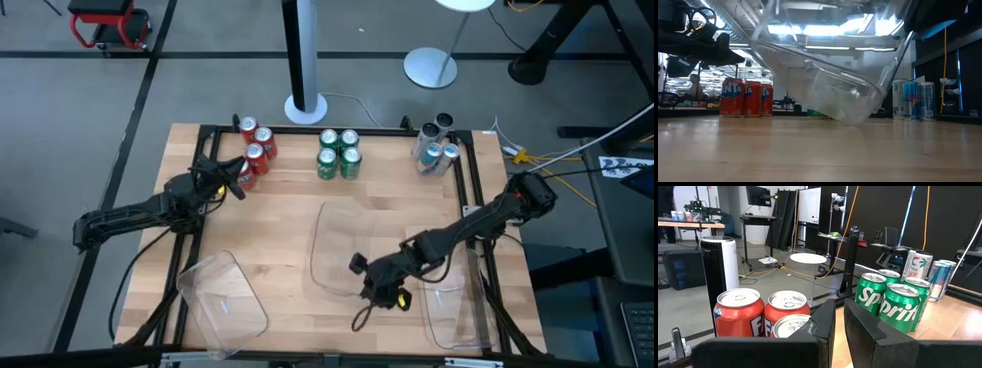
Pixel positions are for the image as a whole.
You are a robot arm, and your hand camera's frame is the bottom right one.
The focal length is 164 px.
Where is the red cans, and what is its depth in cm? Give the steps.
Location: (759, 310)
Edge pixels: (713, 312), (763, 312)
Size in the image = 763 - 713 = 50 px
Physical size ≈ 6.6 cm
Depth = focal length · physical size / size in the image = 164 · 6.6 / 50 = 21.6 cm
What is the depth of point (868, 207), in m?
3.544
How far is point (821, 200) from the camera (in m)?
4.690
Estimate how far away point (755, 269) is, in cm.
348.2
